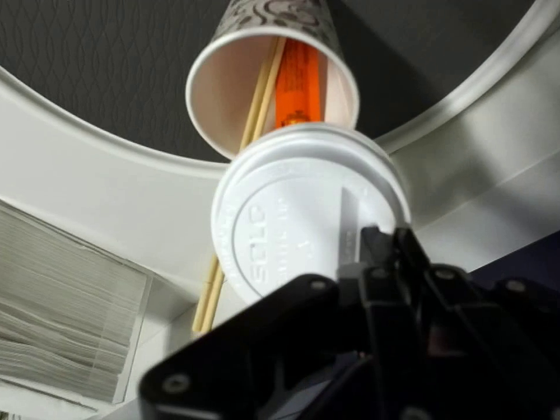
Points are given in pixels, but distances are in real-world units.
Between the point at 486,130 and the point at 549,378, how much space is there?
294 millimetres

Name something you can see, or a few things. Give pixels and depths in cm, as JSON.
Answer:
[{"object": "dark round tray", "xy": [77, 70], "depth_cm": 33.7}]

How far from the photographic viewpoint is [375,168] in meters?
0.161

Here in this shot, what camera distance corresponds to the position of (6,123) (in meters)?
0.397

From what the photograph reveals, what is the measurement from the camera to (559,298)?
0.358 feet

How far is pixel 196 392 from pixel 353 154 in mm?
104

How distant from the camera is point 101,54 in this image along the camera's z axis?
0.326 meters

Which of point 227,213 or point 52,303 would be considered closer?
point 227,213

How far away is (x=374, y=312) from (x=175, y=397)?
0.152 feet

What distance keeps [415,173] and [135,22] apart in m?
0.249

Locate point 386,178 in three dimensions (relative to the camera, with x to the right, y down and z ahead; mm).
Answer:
(41, -12, 163)

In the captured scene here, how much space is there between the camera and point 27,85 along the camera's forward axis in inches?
13.67

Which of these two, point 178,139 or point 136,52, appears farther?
point 178,139

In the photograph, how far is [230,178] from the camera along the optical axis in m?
0.172

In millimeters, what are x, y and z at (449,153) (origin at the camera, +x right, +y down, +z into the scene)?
(141, -47, 349)

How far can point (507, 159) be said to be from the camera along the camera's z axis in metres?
0.310

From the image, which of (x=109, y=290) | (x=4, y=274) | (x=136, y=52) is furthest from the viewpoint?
(x=109, y=290)

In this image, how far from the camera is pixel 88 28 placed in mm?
311
